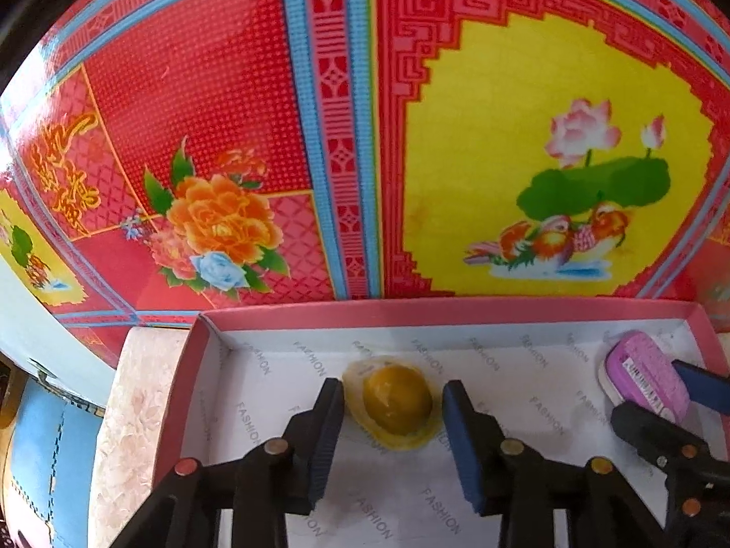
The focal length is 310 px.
camera frame: the location of the shallow pink-rimmed cardboard box at (393, 527) relative to the small yellow-wrapped jelly snack at (387, 395), as left/right, up/down, forward/back distances? Round it.
right 0 inches, down 2 inches and back 1 inch
With the gripper camera view in mind, would the small yellow-wrapped jelly snack be narrower than 3 inches?
yes
